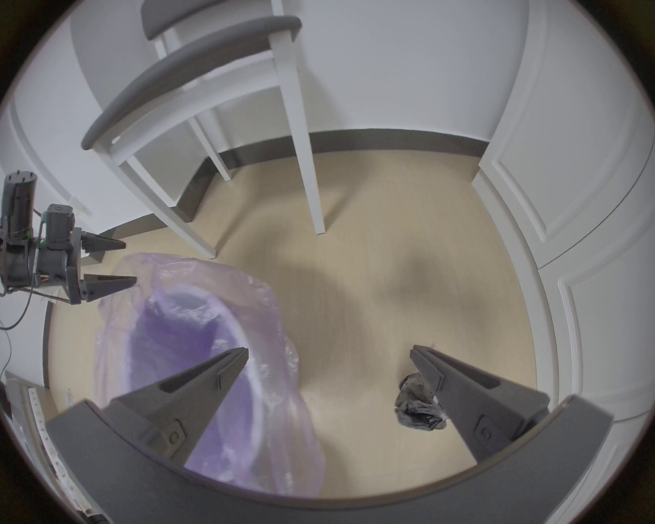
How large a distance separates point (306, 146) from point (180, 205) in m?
0.540

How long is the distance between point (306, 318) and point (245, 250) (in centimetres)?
26.1

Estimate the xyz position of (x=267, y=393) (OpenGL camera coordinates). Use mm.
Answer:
(-51, -111, -124)

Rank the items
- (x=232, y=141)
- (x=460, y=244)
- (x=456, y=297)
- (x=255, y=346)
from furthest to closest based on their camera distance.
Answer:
(x=232, y=141)
(x=460, y=244)
(x=456, y=297)
(x=255, y=346)

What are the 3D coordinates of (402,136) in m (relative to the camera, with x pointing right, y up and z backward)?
(0.306, 0.504, -0.584)

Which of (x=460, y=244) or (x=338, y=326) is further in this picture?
(x=460, y=244)

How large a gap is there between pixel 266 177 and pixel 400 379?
0.745 meters

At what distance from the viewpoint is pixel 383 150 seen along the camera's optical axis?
640 mm

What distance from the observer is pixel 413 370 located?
1.022 feet

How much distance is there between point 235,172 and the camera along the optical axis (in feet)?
2.162

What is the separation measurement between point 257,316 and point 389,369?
0.298 metres

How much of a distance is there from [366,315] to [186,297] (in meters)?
0.331

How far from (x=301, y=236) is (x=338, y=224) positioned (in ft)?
0.357

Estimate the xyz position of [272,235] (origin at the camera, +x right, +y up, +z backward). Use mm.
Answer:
(-154, 77, -489)

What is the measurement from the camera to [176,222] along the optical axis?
32.8cm

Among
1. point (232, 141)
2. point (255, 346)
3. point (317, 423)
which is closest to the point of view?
point (255, 346)

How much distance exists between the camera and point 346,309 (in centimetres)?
38.4

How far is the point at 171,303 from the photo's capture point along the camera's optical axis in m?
0.170

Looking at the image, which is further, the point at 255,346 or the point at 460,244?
the point at 460,244

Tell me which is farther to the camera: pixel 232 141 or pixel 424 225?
pixel 232 141

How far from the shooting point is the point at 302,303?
0.398m

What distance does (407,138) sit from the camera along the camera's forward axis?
589mm

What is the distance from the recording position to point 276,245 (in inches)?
18.64
